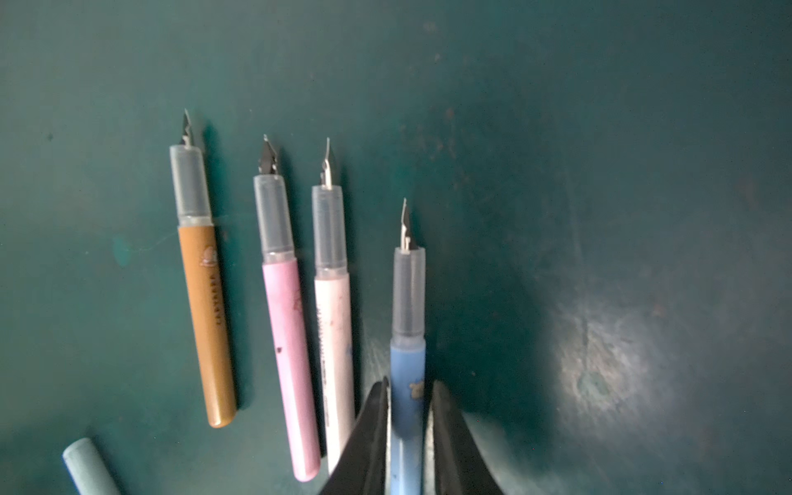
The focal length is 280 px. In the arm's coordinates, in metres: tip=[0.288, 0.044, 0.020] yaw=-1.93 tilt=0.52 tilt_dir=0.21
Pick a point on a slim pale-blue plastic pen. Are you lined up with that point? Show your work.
Slim pale-blue plastic pen: pixel (408, 344)
Spot straight below the gripper: (407, 397)
Error right in the image ≈ 0.002 m
Error up in the image ≈ 0.020 m
Image right, in the arm's axes = (cos(yaw), sin(yaw)) = (cos(-1.93), sin(-1.93)) = (-0.352, -0.936)
Image up, in the arm's axes = (-sin(yaw), cos(yaw)) = (0.936, -0.352)
Move = error right * image right + error up * image up = 0.002 * (-0.352, -0.936) + 0.020 * (0.936, -0.352) = (0.018, -0.009) m
New position = tip + move = (0.288, 0.044) + (0.018, -0.009) = (0.306, 0.035) m
Distance to move = sqrt(0.018^2 + (-0.009)^2) = 0.02012 m
Lined up (within 0.02 m)? 0.02012 >= 0.02, so no
